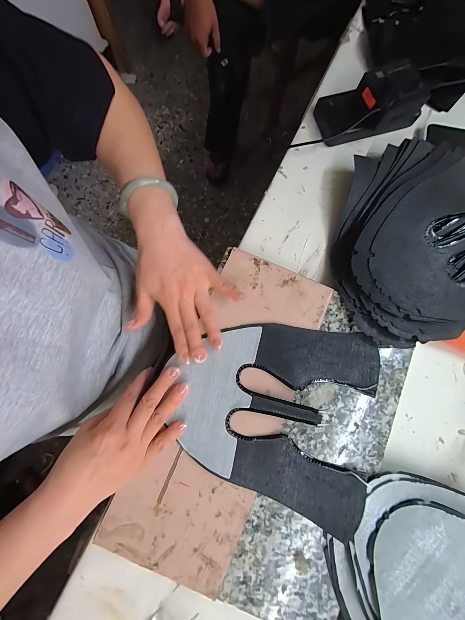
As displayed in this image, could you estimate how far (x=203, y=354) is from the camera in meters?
0.282

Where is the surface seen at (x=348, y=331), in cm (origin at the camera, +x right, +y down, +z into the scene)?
(15.3, 2.8, 30.7)

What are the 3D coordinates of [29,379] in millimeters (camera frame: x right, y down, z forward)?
(-171, 59, 197)

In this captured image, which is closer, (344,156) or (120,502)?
(120,502)

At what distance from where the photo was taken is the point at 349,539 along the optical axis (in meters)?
0.261

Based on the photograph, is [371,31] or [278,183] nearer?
[278,183]

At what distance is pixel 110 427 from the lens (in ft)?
0.771

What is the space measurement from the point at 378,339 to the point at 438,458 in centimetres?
18.2

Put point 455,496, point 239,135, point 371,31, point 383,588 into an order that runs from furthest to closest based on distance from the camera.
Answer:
point 239,135, point 371,31, point 455,496, point 383,588

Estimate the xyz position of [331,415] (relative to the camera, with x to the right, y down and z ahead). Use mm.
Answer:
(123, 130, 290)

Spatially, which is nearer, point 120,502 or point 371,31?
point 120,502

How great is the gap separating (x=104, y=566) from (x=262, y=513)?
0.198 meters

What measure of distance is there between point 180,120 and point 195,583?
5.311 ft

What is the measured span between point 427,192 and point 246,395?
0.368 m

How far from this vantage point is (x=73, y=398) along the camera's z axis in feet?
0.885

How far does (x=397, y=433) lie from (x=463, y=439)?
9.1 centimetres

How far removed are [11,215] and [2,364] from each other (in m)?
0.115

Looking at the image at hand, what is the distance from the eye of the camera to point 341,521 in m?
0.264

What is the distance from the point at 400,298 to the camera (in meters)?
0.289

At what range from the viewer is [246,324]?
0.302m

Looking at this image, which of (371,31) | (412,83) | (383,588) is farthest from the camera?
(371,31)

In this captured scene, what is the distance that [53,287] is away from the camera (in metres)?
0.205

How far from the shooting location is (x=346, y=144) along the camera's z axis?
1.249 feet
